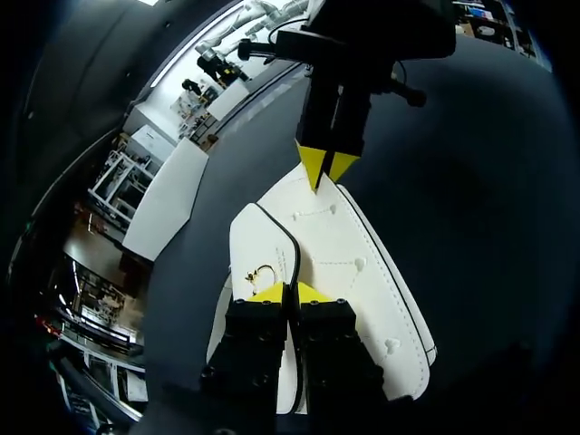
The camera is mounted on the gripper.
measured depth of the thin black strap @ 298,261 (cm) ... 13.1
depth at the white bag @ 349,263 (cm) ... 11.1
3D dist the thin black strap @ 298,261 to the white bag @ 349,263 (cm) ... 3.6
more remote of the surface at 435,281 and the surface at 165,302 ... surface at 165,302
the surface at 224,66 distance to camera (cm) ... 120.7
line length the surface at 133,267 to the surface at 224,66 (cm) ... 426.5
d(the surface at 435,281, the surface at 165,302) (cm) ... 50.3
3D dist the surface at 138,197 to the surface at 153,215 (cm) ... 337.5
